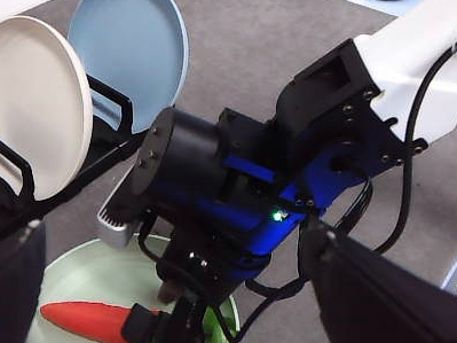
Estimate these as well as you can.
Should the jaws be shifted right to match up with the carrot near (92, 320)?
No
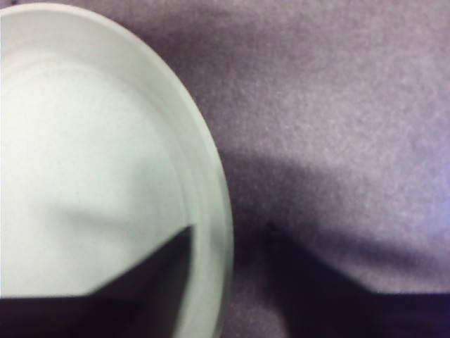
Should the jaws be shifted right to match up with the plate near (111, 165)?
No
